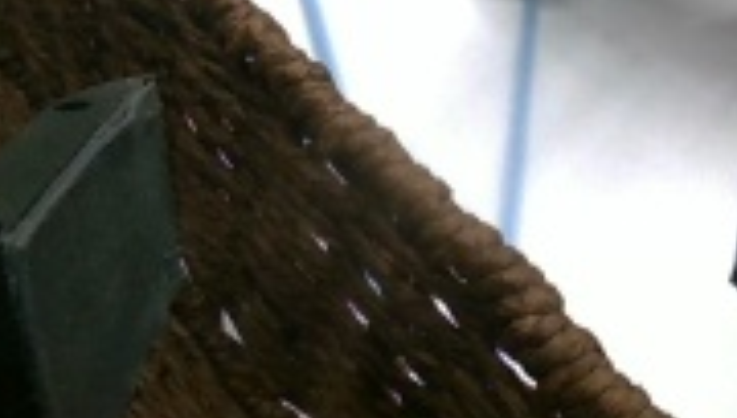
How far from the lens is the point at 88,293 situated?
0.292 feet

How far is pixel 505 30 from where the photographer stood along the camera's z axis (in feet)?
1.071

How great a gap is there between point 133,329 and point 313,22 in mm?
223

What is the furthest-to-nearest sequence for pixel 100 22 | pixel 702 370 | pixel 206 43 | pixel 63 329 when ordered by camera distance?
pixel 702 370
pixel 100 22
pixel 206 43
pixel 63 329

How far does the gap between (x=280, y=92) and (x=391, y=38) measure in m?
0.178

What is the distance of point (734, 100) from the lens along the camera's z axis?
0.331 meters

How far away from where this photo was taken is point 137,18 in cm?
16.7

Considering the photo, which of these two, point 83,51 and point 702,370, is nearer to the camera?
point 83,51

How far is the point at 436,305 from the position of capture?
0.457ft

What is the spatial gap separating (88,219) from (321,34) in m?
0.227

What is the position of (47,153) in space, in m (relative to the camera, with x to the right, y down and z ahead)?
(-0.033, -0.006, 0.092)

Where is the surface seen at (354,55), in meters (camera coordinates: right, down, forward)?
(-0.005, -0.052, 0.305)

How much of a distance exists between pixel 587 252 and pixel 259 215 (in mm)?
141

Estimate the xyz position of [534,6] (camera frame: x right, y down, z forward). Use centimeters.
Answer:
(6.3, -7.7, 33.6)

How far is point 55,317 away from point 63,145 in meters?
0.020

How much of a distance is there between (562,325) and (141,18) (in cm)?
9.7

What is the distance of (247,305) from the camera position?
206mm

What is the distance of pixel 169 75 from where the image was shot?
0.171 meters

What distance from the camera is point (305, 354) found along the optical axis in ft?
0.628

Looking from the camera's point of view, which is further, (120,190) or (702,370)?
(702,370)

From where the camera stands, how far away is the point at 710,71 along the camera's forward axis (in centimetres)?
33.7

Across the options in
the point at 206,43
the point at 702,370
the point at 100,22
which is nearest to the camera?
the point at 206,43
